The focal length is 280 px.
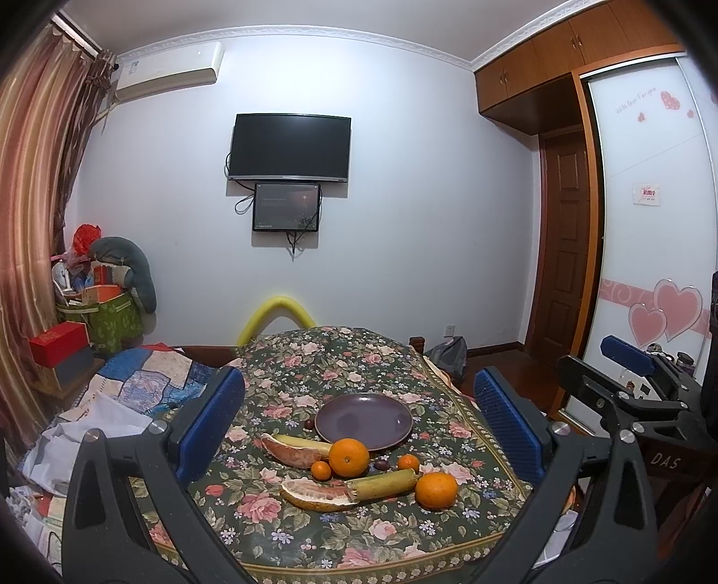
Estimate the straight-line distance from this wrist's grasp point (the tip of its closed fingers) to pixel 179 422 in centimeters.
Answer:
8.6

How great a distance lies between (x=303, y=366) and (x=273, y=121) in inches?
57.11

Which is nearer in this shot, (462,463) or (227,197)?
(462,463)

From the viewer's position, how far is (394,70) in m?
1.552

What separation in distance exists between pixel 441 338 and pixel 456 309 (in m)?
0.250

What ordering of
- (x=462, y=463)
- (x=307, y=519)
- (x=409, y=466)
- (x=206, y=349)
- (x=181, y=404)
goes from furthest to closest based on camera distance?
(x=206, y=349) > (x=181, y=404) > (x=462, y=463) > (x=409, y=466) > (x=307, y=519)

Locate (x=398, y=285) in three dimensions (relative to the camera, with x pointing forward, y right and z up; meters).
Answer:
(1.893, 0.266, 0.029)

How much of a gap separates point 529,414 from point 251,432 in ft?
1.653

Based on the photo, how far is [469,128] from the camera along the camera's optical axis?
1.782 meters

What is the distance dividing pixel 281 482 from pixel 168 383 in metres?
0.781

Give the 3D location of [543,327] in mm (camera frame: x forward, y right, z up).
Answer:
(2020, 1606, -333)

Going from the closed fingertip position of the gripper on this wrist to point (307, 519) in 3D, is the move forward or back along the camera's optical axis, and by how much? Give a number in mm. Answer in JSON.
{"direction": "forward", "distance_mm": 139}

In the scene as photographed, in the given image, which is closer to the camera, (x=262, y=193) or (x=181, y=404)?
(x=181, y=404)

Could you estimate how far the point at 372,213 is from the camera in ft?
5.719

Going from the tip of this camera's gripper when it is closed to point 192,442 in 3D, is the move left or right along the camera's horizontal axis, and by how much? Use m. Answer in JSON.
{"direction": "left", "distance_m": 0.054}

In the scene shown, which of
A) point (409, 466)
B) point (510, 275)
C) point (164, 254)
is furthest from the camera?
point (510, 275)

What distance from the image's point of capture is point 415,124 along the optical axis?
168.1 centimetres

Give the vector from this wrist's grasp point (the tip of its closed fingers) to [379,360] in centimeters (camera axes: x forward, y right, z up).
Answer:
(72.3, 6.3, -18.9)

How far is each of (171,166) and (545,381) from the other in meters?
3.112

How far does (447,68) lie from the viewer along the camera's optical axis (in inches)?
64.16

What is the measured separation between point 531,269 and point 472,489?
92.74 inches

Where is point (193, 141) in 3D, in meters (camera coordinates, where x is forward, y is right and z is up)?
(1.353, -1.073, 0.953)

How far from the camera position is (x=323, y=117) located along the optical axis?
1471 mm

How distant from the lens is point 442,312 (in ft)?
6.671

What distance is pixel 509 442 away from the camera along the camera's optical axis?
0.080 meters

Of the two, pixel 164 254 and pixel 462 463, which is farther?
pixel 164 254

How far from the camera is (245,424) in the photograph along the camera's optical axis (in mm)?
462
